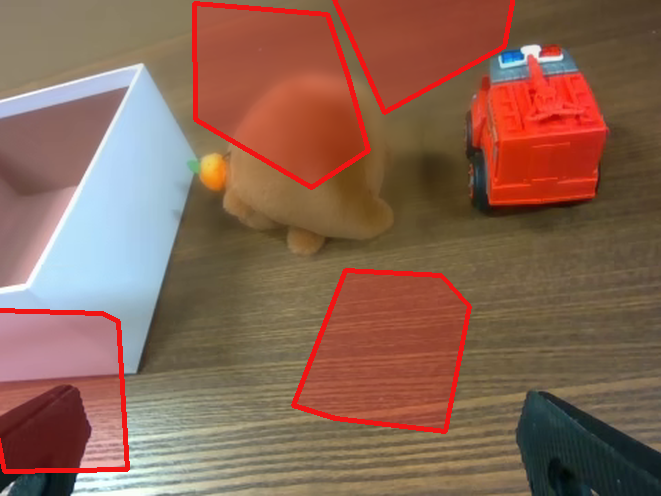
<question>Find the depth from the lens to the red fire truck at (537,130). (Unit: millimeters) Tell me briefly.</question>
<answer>212 mm.</answer>
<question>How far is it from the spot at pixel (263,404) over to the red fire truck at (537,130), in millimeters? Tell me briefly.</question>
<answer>Around 187 mm.</answer>
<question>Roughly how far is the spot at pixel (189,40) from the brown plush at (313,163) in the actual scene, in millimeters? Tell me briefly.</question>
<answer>Around 400 mm, point to point.</answer>
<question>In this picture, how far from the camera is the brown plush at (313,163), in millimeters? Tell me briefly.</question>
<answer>236 mm, roughly.</answer>
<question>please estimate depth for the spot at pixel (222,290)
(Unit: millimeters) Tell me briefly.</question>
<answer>About 279 mm.</answer>
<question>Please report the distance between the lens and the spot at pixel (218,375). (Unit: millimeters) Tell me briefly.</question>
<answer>Around 242 mm.</answer>
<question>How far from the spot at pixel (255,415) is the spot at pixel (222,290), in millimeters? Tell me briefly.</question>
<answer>Best guess: 86 mm.</answer>
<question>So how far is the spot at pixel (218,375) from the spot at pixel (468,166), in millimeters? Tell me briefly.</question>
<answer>Roughly 205 mm.</answer>
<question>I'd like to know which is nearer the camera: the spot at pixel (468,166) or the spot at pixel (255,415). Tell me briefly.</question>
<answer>The spot at pixel (255,415) is nearer the lens.</answer>
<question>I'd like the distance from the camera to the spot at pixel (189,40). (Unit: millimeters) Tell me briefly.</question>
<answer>About 535 mm.</answer>
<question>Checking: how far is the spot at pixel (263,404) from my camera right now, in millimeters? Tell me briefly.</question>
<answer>The spot at pixel (263,404) sits about 227 mm away.</answer>
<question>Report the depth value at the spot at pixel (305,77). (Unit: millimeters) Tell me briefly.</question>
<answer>It's about 249 mm away.</answer>
